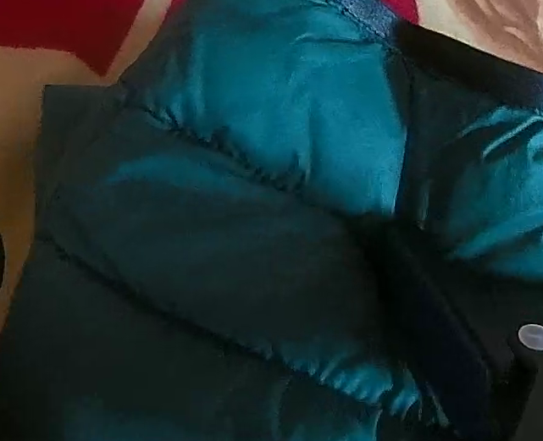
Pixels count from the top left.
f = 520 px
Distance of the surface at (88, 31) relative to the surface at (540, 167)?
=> 17.2 centimeters
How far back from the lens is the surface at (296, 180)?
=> 11.9 centimeters
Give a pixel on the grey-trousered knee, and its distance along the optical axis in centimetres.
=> can't see any grey-trousered knee
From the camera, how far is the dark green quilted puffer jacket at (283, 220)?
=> 11.7 centimeters
